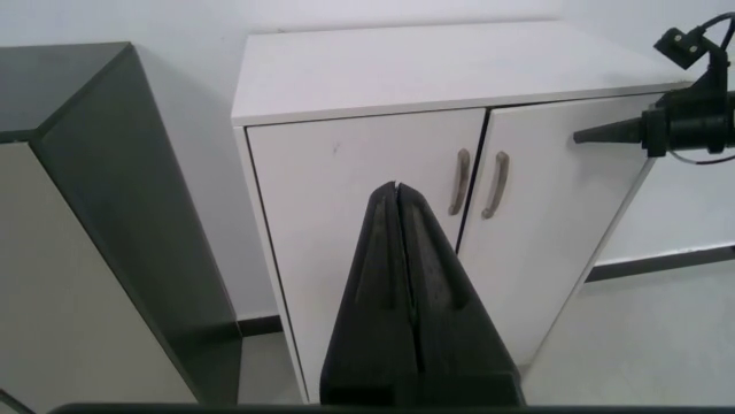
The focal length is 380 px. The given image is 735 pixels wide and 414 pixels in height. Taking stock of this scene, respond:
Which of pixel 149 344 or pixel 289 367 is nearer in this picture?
pixel 149 344

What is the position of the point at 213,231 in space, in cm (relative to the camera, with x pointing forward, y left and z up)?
(79.2, 32.5, -4.1)

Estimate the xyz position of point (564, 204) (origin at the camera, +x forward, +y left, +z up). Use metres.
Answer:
(0.560, -0.297, 0.012)

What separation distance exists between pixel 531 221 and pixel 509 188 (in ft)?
0.31

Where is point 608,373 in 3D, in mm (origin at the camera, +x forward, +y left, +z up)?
(953, -620, -413)

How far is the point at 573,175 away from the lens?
1.697 ft

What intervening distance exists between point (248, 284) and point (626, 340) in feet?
3.33

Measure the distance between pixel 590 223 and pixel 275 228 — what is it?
1.613 ft

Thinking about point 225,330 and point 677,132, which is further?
point 225,330

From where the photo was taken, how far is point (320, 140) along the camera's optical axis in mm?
406

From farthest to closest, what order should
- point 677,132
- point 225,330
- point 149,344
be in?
point 225,330, point 149,344, point 677,132

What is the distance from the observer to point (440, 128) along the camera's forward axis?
423mm

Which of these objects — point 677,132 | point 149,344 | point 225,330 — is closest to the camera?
point 677,132

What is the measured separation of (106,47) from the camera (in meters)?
0.52

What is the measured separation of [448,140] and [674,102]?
0.23 m

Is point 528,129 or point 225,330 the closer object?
point 528,129

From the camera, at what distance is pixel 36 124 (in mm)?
331

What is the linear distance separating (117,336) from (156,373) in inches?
4.48

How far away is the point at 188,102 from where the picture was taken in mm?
614

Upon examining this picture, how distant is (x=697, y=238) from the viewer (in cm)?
113.9

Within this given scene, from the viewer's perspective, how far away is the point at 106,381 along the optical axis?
1.884 feet

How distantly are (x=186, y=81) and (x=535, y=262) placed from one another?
0.66 metres

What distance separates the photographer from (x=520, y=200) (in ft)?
1.77
